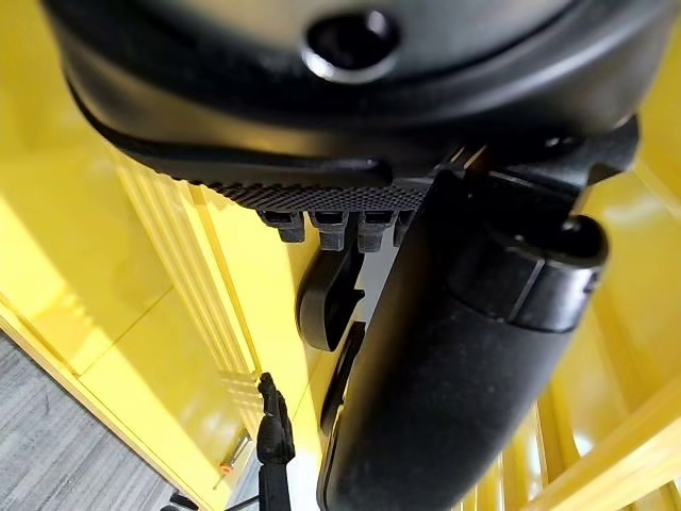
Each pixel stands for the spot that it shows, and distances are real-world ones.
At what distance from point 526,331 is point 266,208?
2.96 inches

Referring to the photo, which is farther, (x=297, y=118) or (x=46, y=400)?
(x=46, y=400)

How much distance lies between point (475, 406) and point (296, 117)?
0.231 ft

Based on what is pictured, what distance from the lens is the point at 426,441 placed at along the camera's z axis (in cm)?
7.5

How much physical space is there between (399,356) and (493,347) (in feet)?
0.064

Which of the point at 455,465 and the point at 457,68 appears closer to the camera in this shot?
the point at 457,68

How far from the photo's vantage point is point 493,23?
0.051 meters

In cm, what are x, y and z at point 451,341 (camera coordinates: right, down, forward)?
(2.0, 1.5, 6.6)

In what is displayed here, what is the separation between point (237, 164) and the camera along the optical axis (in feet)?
0.236

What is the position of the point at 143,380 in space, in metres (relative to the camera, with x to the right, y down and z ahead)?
(-0.420, 0.222, 0.635)

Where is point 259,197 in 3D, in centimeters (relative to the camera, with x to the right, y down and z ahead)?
(-2.7, -2.0, 9.0)

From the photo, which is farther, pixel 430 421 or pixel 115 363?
pixel 115 363

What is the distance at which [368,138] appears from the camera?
6.1cm

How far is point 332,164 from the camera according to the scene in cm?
6.6

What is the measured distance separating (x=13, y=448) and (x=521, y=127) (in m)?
0.881

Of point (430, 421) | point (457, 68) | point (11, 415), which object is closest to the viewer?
point (457, 68)

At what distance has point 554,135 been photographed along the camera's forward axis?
54 millimetres

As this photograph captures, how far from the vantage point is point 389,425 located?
0.076 metres

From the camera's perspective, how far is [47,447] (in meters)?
0.603

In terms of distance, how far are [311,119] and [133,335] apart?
26.85 inches

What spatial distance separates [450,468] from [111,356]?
677mm

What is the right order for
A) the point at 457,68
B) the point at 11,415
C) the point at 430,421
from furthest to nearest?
the point at 11,415 → the point at 430,421 → the point at 457,68

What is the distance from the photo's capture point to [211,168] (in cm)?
7.5
